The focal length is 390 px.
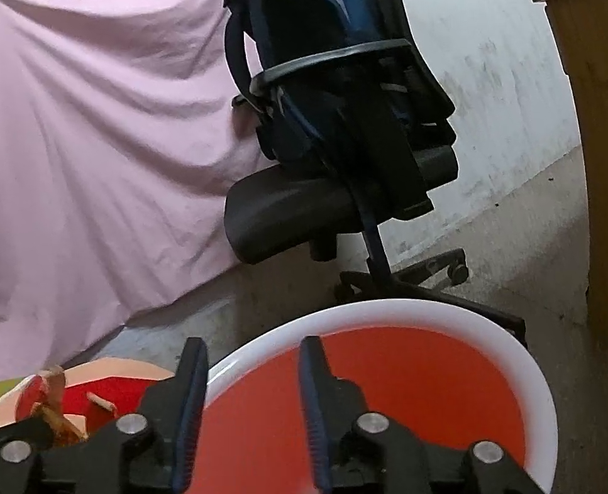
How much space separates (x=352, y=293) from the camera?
121.4cm

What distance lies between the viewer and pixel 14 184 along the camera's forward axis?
0.833 meters

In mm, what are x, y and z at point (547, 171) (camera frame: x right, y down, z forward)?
(1146, -346, 1517)

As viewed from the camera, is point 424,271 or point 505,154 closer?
point 424,271

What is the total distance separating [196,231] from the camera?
104.0cm

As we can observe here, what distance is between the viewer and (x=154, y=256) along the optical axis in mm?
1014

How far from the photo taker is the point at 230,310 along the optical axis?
1.165 m

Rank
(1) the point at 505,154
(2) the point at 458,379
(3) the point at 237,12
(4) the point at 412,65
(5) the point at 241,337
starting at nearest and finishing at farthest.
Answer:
(2) the point at 458,379
(4) the point at 412,65
(3) the point at 237,12
(5) the point at 241,337
(1) the point at 505,154

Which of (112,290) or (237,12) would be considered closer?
(237,12)

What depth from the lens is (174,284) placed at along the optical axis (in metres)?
1.047

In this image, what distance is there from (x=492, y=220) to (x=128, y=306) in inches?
51.22

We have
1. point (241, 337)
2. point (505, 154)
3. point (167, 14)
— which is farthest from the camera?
point (505, 154)

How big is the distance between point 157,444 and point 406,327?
10.13 inches

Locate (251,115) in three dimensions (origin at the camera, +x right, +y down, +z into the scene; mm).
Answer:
(-135, -358, 1000)

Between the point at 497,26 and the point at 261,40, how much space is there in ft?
4.238

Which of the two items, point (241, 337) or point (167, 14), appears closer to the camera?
point (167, 14)

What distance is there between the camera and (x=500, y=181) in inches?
56.40

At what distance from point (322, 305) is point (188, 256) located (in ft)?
1.535

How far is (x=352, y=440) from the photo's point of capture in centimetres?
7.5

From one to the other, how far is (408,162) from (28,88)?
98.3cm

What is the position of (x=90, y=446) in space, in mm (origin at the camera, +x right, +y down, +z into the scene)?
(-42, 41, 62)

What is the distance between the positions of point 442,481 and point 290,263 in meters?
1.128

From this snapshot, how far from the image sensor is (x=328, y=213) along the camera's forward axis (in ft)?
1.887
